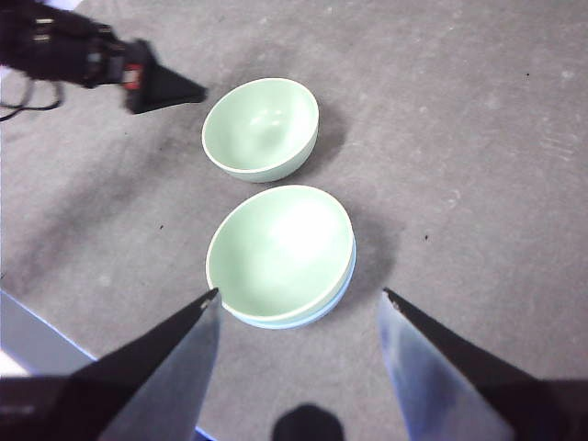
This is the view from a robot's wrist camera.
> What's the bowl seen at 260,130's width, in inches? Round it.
5 in.
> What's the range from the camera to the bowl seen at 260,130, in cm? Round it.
51 cm.
